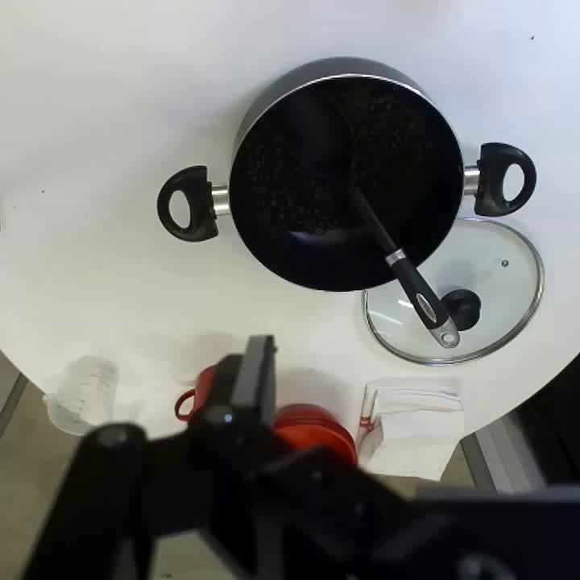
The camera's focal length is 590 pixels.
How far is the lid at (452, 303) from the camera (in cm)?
80.7
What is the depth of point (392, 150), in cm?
68.1
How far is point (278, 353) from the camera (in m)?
0.846
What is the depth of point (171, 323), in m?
0.805
